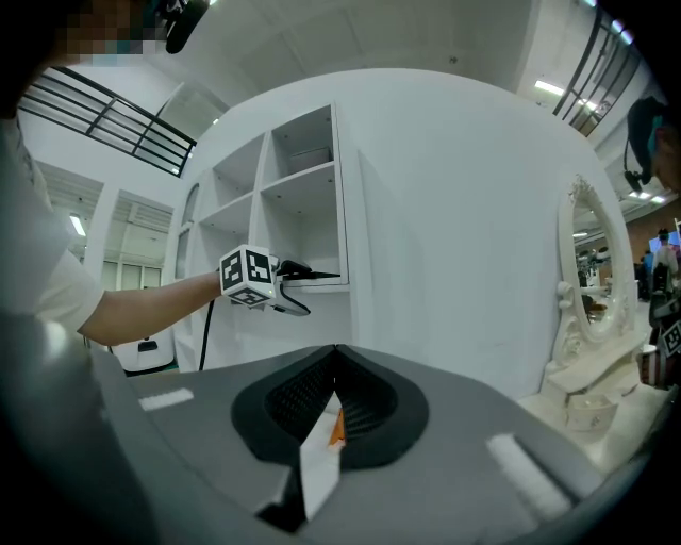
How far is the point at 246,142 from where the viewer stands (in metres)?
0.553

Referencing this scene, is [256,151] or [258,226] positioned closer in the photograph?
[258,226]

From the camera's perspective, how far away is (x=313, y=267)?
62.9cm

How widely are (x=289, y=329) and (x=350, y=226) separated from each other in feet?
1.662

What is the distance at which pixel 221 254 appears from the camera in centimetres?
71.2

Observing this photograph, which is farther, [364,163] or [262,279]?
[364,163]

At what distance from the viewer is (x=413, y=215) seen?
1.725ft

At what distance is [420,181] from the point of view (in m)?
0.526

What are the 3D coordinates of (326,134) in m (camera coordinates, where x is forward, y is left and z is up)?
(0.547, 0.053, 0.549)

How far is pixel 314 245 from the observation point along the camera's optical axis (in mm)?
635

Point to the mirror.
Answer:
[596, 266]

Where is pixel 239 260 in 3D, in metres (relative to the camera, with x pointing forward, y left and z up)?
(0.210, 0.143, 0.012)

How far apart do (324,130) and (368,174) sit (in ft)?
0.841

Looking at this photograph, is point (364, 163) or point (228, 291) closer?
point (228, 291)

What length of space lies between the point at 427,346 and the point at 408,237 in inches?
14.69

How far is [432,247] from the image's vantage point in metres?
0.494

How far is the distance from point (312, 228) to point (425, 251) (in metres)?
0.439

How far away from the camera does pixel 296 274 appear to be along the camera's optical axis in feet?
1.245
